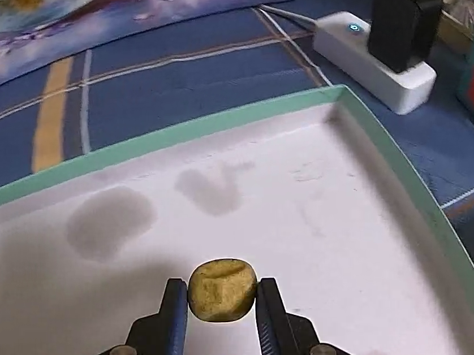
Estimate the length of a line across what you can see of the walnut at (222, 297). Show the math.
Real size: about 2.3 cm
Edge pixels: (222, 258), (222, 323)
Size in the image = 323 - 258 = 65 px
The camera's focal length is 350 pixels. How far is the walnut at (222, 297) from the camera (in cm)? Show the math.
Distance = focal length * real size / size in the image = 350 * 2.3 / 65 = 12.4 cm
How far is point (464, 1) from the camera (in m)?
0.322
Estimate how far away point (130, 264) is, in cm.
19.1
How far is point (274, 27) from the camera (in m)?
0.323
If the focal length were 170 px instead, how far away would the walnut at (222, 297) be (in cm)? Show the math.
Distance = focal length * real size / size in the image = 170 * 2.3 / 65 = 6.0 cm
